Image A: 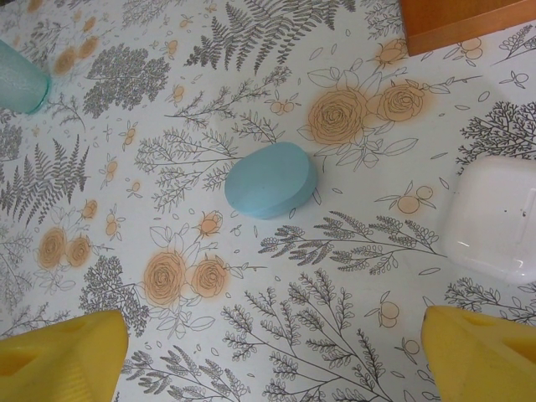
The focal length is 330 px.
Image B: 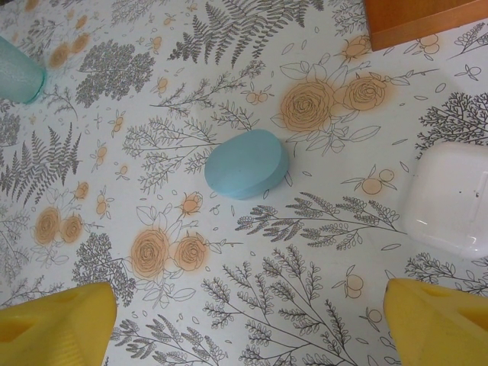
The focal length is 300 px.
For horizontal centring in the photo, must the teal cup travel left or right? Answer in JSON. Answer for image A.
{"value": "right"}

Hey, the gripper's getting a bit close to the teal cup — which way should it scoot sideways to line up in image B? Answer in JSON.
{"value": "left"}

